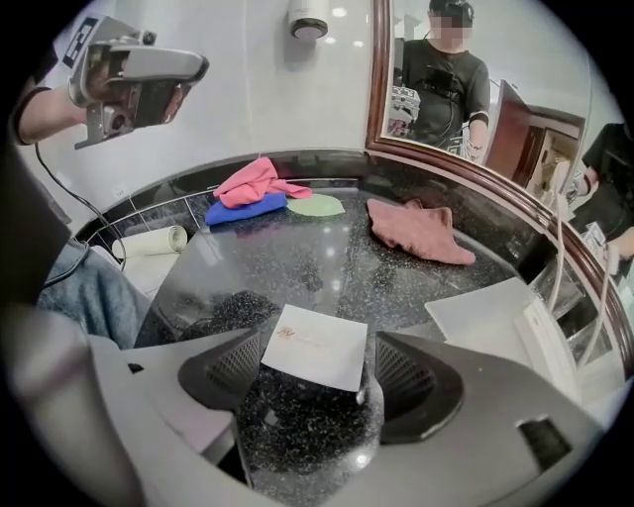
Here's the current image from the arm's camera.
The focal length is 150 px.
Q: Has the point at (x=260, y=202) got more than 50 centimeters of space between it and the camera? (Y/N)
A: N
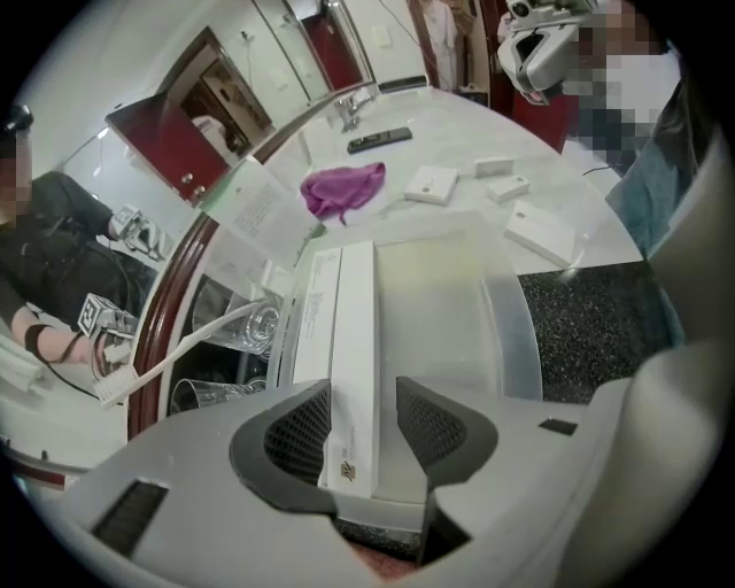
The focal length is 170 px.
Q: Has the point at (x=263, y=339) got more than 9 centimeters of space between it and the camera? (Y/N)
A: Y
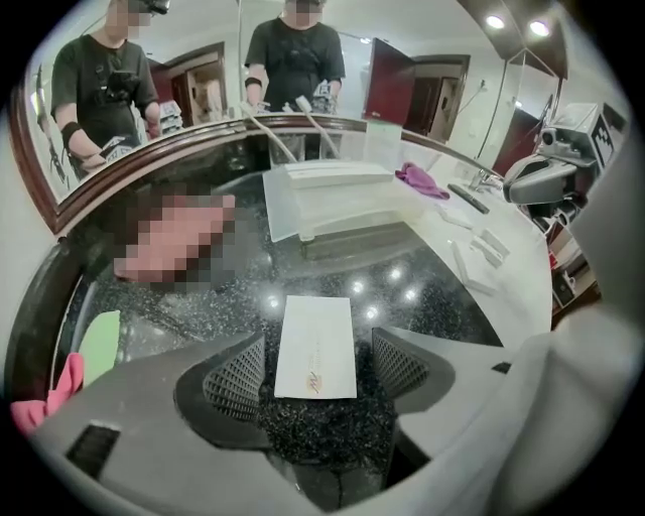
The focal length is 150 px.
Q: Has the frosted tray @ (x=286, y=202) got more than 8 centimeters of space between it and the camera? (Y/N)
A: Y
